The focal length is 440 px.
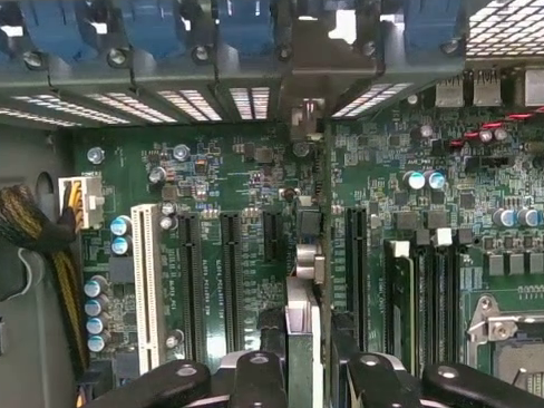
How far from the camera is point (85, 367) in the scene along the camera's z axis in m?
0.220

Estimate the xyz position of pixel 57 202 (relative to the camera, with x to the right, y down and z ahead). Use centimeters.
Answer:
(-10.3, -0.1, 21.0)

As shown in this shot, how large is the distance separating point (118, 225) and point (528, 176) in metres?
0.205

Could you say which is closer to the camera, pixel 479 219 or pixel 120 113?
pixel 120 113

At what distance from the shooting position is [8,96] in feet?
0.383

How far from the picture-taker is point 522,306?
22.4 centimetres

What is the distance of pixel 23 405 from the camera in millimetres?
180

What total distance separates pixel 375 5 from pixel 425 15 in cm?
1.5

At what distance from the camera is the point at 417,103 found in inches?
8.42

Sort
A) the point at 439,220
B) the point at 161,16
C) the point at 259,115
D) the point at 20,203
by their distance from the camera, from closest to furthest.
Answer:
1. the point at 161,16
2. the point at 20,203
3. the point at 259,115
4. the point at 439,220

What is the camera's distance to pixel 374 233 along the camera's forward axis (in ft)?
0.722

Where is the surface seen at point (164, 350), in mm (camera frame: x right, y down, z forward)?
(-53, 72, 216)

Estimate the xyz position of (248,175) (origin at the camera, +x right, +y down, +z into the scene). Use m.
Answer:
(-0.012, -0.014, 0.217)

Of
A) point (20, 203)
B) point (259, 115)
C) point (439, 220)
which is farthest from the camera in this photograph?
point (439, 220)

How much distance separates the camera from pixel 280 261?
0.722ft

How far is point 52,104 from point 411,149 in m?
0.160

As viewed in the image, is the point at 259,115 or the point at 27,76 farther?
the point at 259,115

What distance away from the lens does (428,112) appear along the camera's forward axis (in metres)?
0.215

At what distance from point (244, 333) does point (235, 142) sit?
96 millimetres

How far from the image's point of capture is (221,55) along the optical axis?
0.106 metres

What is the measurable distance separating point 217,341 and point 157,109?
0.402 ft

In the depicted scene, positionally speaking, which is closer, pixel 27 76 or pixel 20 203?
pixel 27 76

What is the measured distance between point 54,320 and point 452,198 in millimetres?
201
